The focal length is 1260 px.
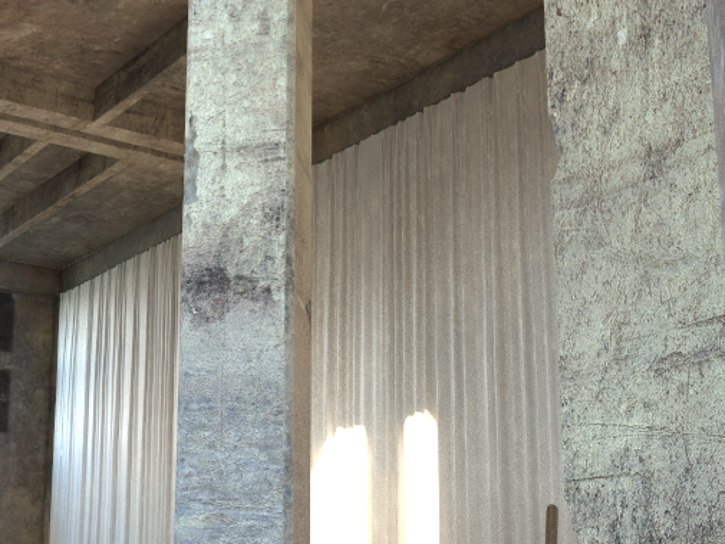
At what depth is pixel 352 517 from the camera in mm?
17587

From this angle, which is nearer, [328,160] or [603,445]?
[603,445]

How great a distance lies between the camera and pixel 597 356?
330cm

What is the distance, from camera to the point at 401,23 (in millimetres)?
16826

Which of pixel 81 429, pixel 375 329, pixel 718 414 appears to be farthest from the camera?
pixel 81 429

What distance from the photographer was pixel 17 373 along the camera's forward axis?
26721 mm

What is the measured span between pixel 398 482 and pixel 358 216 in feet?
13.4

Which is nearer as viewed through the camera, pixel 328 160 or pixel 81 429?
pixel 328 160

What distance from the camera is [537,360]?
1520cm

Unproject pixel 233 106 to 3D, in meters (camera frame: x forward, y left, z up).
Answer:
(3.68, 0.38, 0.48)

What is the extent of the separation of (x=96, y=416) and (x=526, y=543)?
12.1m

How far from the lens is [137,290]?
24.1 metres

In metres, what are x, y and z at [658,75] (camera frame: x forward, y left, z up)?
(3.31, -0.74, 0.49)

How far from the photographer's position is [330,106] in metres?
19.3

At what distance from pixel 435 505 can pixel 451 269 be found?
122 inches

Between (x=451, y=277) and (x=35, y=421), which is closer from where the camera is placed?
(x=451, y=277)

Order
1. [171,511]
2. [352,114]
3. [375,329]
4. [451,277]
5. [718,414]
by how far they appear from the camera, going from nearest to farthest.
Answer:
[718,414] → [451,277] → [375,329] → [352,114] → [171,511]

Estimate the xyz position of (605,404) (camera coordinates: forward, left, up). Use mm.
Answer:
(3258, -613, -338)

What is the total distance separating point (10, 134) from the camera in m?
20.0

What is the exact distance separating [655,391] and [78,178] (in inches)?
744

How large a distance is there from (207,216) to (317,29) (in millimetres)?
13660

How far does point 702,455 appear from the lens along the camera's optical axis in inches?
118

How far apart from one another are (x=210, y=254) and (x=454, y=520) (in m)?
12.8
